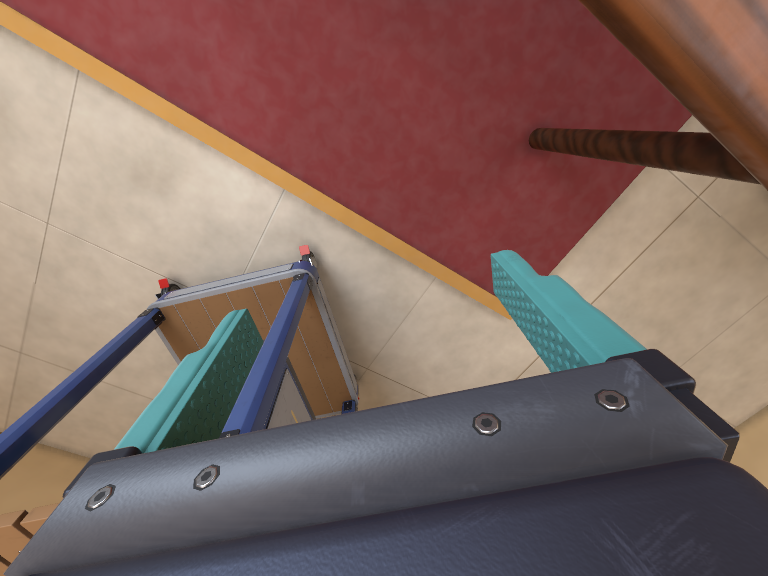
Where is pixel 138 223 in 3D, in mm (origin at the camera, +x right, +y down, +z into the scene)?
(-803, -211, 1088)

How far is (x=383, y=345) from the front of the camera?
4.430 feet

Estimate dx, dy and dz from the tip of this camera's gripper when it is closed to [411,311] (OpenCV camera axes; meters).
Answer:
(0.112, 0.085, 1.133)

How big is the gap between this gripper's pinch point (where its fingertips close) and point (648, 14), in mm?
334

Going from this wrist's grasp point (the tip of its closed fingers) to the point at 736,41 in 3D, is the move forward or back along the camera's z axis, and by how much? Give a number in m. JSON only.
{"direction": "forward", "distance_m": 0.124}

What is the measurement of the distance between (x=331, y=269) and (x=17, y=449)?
0.840m

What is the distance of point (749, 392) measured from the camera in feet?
5.149

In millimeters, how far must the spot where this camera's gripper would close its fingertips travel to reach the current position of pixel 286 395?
634

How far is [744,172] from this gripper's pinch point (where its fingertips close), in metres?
0.581

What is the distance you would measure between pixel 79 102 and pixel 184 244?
0.456m

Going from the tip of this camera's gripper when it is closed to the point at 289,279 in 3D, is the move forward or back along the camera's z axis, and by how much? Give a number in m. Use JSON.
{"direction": "forward", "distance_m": 0.873}

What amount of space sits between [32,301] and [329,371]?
1094 millimetres

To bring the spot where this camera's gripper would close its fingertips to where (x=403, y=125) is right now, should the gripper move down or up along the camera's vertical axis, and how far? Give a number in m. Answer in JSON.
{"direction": "up", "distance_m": 0.484}

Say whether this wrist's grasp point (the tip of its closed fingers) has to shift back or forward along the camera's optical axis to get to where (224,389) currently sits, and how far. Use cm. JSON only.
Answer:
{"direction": "back", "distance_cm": 3.1}

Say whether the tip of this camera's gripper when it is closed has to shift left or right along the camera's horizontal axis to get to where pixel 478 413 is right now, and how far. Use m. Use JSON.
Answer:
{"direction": "right", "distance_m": 0.023}

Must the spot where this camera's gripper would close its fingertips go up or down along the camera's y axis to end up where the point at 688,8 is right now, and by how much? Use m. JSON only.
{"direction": "up", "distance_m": 0.228}

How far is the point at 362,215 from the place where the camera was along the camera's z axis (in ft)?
3.584

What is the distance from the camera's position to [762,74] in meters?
0.288

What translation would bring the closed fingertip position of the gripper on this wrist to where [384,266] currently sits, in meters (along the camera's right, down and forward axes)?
(0.008, -0.083, 1.044)

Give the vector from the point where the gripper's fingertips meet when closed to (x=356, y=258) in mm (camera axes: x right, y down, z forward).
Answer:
(-91, -110, 1025)
